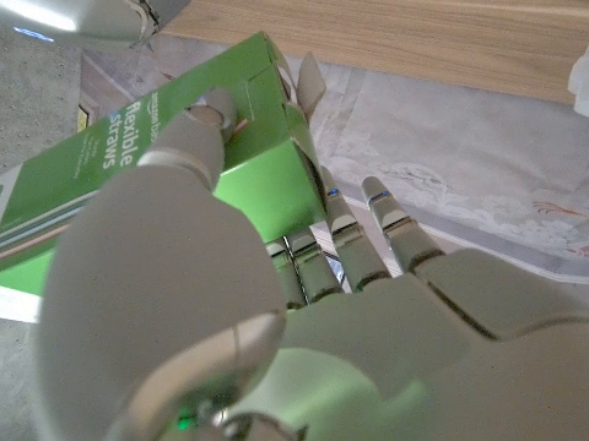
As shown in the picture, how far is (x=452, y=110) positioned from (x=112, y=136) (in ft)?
1.509

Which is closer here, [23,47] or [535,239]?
[535,239]

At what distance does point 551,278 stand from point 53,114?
113.8 cm

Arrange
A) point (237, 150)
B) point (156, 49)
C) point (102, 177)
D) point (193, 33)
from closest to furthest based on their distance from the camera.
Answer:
point (237, 150) < point (102, 177) < point (193, 33) < point (156, 49)

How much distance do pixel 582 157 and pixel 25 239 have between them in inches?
23.43

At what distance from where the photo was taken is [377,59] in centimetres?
43.1

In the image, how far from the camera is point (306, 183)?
0.382ft

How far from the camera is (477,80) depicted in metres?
0.401

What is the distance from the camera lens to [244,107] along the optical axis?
0.118m

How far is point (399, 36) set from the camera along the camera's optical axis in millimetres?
362

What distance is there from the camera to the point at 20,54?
2.194 feet

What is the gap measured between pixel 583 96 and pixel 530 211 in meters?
0.272

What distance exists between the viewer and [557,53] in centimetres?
30.3

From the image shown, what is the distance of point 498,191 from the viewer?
0.409 meters

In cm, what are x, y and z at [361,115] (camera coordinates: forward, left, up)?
(47.3, -11.5, 16.4)

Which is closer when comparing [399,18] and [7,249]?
[7,249]

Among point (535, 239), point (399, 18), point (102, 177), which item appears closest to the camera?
point (102, 177)

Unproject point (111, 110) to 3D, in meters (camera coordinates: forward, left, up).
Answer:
(0.669, 0.447, 0.245)

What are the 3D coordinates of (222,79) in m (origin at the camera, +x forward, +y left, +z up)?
(0.132, 0.034, 0.062)

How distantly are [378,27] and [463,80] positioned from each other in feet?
0.514

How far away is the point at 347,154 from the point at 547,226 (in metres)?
0.303

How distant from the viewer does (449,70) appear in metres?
0.399

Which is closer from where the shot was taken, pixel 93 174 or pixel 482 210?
pixel 93 174
